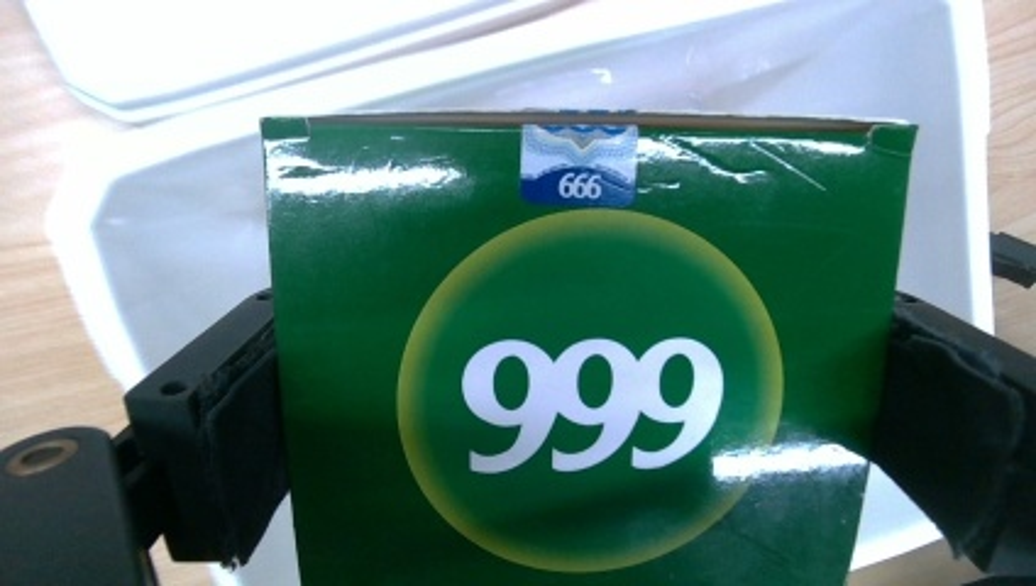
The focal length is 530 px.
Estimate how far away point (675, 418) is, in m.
0.077
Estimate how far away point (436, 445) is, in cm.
7.6
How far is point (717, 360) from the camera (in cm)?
7.6
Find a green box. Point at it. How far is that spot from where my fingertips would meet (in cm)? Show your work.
Where the fingertips would meet: pixel (563, 328), depth ≈ 11.4 cm
Green box: pixel (585, 286), depth ≈ 7.3 cm
Ahead = object depth - fingertip depth = 7.3 - 11.4 = -4.1 cm
Right of the fingertips ≈ 0.0 cm
Down from the fingertips ≈ -0.8 cm
Total distance = sqrt(ahead^2 + right^2 + down^2) = sqrt((-4.1)^2 + 0.0^2 + (-0.8)^2) = 4.2 cm
